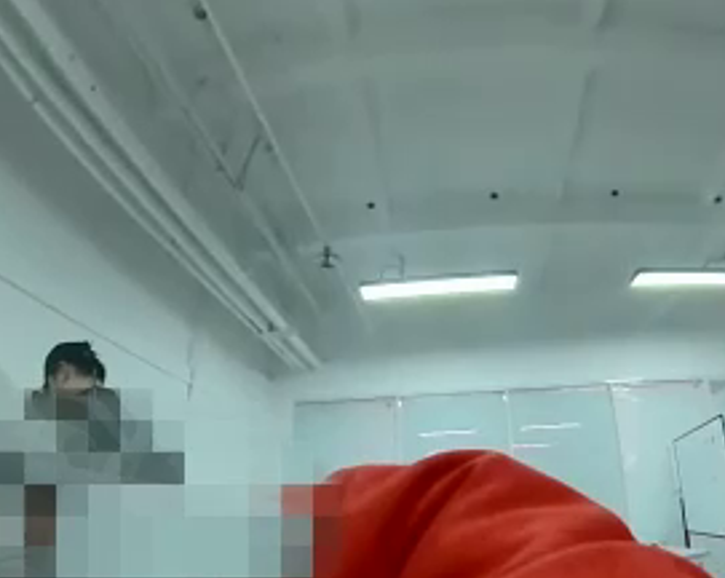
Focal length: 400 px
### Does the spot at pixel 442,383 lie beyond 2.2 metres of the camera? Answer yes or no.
Yes.

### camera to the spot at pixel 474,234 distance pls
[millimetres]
3671 millimetres, roughly.

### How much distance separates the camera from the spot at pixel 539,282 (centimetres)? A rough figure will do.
Roughly 407 centimetres from the viewpoint.

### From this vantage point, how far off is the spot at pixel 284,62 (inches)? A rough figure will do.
I'd say 103 inches.

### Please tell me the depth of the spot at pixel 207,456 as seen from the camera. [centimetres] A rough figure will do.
That's 282 centimetres.

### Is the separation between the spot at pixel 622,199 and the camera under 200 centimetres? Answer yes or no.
No.

